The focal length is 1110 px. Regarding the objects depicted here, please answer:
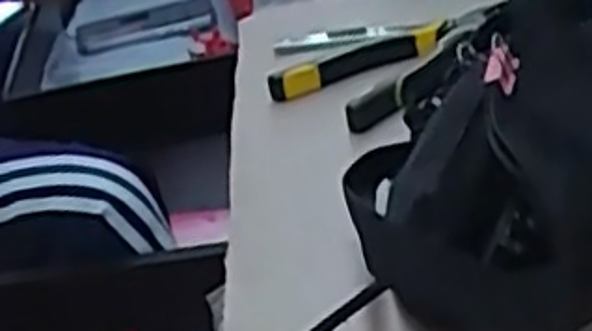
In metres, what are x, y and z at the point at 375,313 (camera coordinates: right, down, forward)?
(0.034, 0.063, 0.472)

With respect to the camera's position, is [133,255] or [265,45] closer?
[265,45]

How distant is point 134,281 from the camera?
889mm

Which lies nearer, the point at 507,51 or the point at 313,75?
the point at 507,51

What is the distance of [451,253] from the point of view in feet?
1.523

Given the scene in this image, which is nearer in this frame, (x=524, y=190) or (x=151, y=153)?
(x=524, y=190)

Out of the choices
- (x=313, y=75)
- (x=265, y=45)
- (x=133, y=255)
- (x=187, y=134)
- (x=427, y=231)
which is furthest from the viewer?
(x=187, y=134)

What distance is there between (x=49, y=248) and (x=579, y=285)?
1.838 feet

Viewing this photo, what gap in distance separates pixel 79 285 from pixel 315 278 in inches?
15.52

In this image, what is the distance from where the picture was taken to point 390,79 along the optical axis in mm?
709

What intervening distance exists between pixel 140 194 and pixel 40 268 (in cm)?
10.1

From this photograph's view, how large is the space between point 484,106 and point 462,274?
7.2 cm

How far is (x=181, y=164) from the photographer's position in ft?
3.368

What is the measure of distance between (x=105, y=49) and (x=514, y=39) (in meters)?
0.816

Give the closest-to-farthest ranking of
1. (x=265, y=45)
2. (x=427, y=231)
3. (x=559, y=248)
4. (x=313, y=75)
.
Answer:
1. (x=559, y=248)
2. (x=427, y=231)
3. (x=313, y=75)
4. (x=265, y=45)

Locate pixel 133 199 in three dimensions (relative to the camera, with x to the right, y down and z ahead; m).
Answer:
(-0.129, 0.027, 0.893)

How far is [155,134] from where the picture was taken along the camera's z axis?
98.8cm

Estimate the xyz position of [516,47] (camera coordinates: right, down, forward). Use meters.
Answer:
(0.099, -0.053, 0.493)

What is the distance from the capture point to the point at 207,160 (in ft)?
3.366

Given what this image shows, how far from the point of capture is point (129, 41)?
1.306 metres

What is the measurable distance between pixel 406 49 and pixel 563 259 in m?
0.330

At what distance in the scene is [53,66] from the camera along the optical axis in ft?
3.973

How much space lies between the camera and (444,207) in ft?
1.541
